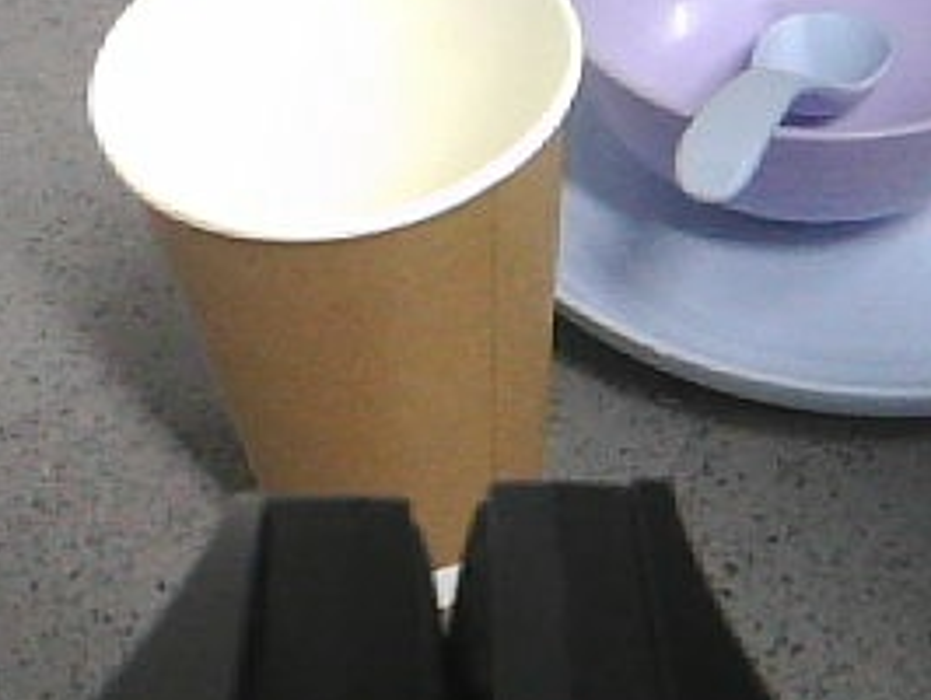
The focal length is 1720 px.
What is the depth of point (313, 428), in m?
0.33
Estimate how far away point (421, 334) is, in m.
0.31
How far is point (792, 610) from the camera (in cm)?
36.2
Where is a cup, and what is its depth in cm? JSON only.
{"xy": [334, 96], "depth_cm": 35.3}
